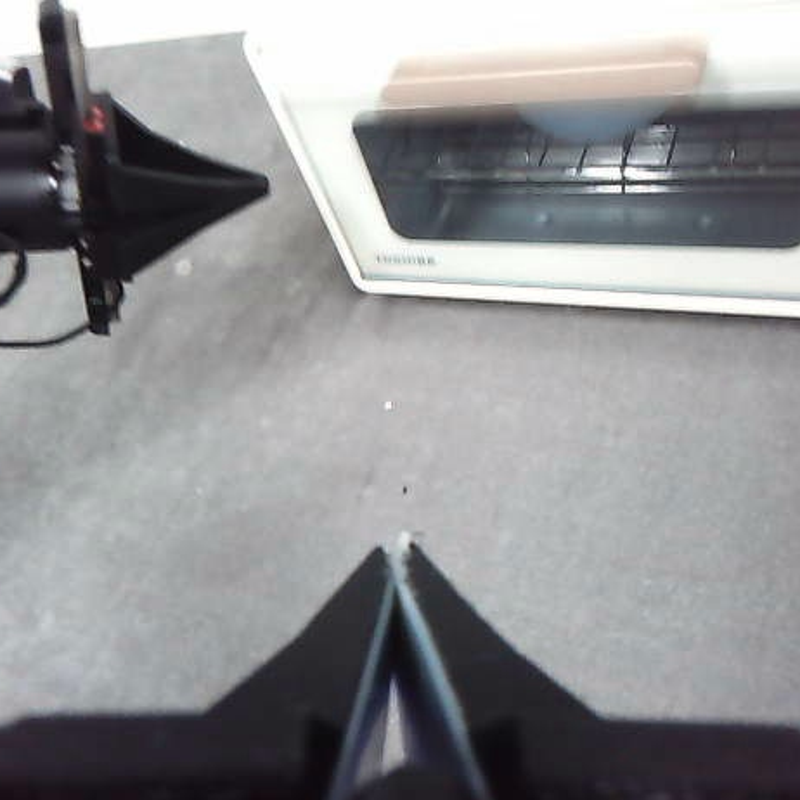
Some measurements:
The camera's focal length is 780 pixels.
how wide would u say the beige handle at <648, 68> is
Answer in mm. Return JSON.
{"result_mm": 20}
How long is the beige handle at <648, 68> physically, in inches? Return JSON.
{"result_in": 5.0}
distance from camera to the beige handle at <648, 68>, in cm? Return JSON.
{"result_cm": 29.8}
